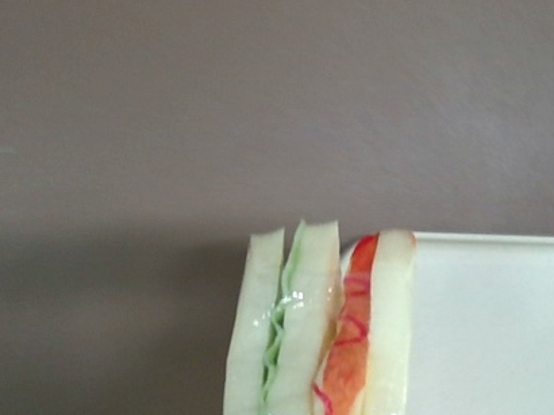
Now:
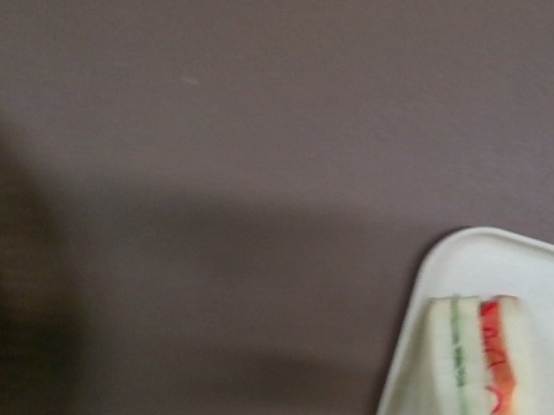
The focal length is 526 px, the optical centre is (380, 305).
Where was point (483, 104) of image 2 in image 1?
[345, 101]
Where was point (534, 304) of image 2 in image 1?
[456, 299]
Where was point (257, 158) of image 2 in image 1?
[108, 220]
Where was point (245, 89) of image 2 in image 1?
[70, 145]
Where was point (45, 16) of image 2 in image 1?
out of view
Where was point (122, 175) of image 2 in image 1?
out of view
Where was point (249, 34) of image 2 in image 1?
[55, 80]
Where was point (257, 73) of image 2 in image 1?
[79, 124]
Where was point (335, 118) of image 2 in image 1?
[185, 153]
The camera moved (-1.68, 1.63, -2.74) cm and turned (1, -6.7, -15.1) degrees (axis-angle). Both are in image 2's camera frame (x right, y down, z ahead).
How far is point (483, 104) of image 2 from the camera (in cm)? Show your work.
Match in image 1: (345, 101)
Lens distortion: small
Without the rotation = (345, 101) rotated by (-1, 6.7, 15.1) degrees = (459, 116)
Parallax in x = 459 - 483 = -24 px
Pixels from centre = 459 - 380 = 79 px
Depth = (focal length * move right - pixels from centre * move ahead) / parallax = (526 * (-1.68) - 79 * (-2.74)) / (-24) = (-883.68 - (-216.46)) / (-24) = -667.22 / (-24) = 27.8 cm
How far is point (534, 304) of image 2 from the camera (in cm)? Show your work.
Match in image 1: (456, 299)
Lens distortion: small
Without the rotation = (456, 299) rotated by (-1, 6.7, 15.1) degrees = (517, 337)
Parallax in y = 337 - 304 = 33 px
Pixels from centre = 337 - 305 = 32 px
Depth = (focal length * move down - pixels from centre * move ahead) / parallax = (526 * 1.63 - 32 * (-2.74)) / 33 = (857.38 - (-87.68)) / 33 = 945.06 / 33 = 28.6 cm
